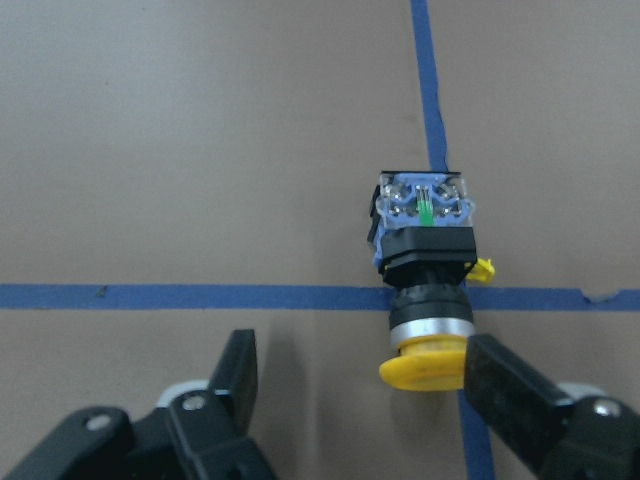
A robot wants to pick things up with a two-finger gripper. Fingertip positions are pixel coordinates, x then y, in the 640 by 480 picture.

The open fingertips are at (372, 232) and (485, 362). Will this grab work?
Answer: No

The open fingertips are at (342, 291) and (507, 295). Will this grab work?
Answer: Yes

